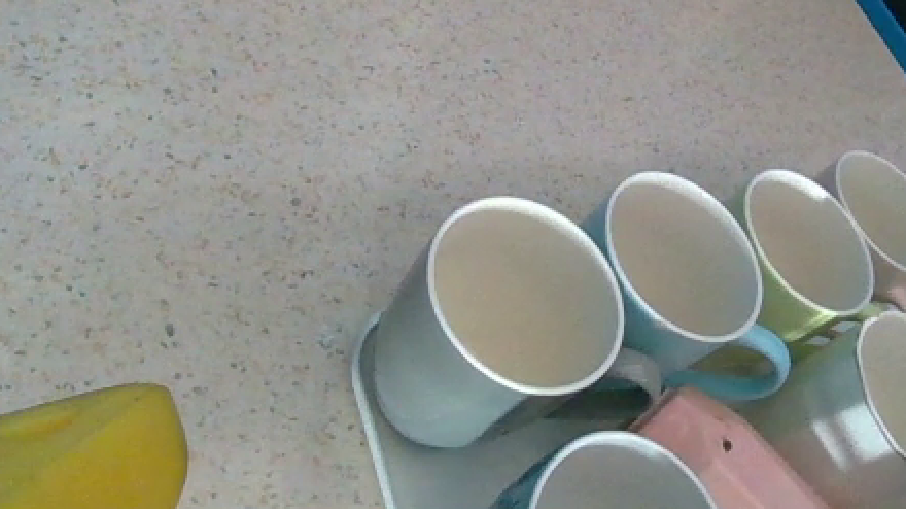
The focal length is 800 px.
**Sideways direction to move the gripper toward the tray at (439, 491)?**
left

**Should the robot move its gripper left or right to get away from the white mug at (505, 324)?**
right

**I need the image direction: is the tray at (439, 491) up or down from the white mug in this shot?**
down

